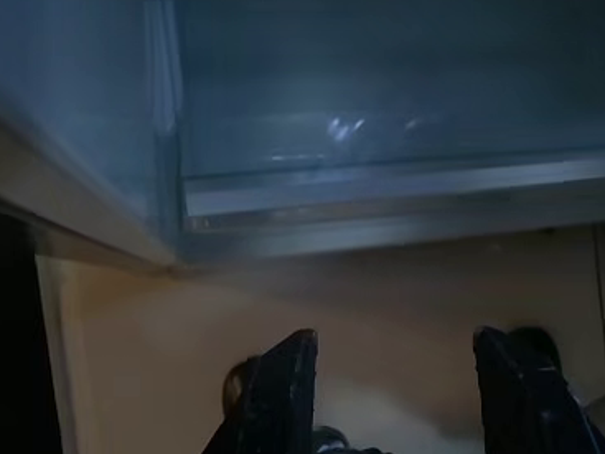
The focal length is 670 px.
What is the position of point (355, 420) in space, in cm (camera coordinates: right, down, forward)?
(5.1, 18.5, 63.1)

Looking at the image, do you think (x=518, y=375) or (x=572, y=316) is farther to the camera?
(x=572, y=316)

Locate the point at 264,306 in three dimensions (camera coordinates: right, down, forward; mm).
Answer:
(-35, 75, 634)

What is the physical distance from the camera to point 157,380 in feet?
2.013

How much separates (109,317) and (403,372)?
27.9 centimetres

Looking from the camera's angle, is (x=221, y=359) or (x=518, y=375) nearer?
(x=518, y=375)

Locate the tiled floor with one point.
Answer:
(371, 294)

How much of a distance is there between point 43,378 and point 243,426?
56.8 centimetres

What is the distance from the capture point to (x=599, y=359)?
0.667 metres

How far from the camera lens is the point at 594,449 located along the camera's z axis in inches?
2.94

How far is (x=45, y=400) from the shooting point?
0.594 metres

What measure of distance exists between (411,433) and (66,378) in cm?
32.2

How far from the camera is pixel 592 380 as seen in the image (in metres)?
0.664

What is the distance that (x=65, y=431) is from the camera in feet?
1.953

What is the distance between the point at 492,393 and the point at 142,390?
0.555m

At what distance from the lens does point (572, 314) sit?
67.0cm

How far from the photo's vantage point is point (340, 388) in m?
0.634
